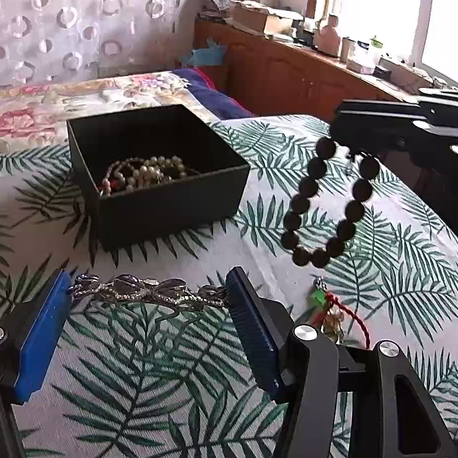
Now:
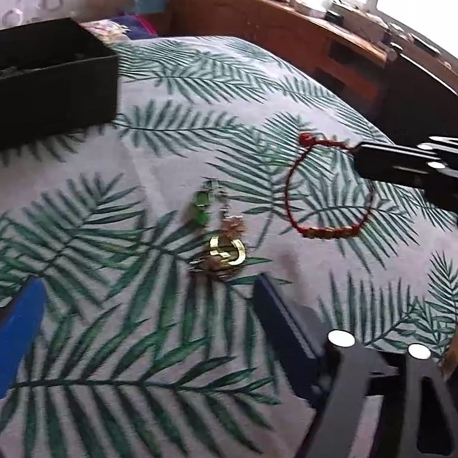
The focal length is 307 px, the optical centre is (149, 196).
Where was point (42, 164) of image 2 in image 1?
[179, 260]
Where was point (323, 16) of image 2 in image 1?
[372, 72]
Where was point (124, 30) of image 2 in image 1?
[185, 84]
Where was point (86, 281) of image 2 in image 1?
[235, 365]
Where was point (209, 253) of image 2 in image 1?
hidden
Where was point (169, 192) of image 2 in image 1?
[286, 290]
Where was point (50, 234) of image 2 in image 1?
[201, 327]
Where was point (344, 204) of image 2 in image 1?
[407, 290]
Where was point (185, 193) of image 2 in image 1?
[298, 290]
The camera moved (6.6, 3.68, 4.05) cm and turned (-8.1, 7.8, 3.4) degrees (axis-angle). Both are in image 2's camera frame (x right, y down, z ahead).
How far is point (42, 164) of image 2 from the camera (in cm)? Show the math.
In image 1: (179, 260)
Lens distortion: too large to triangulate
Depth by eye ≈ 19.7 cm
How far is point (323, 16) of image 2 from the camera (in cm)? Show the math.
In image 1: (372, 72)
Lens distortion: too large to triangulate
Depth by eye ≈ 113.2 cm
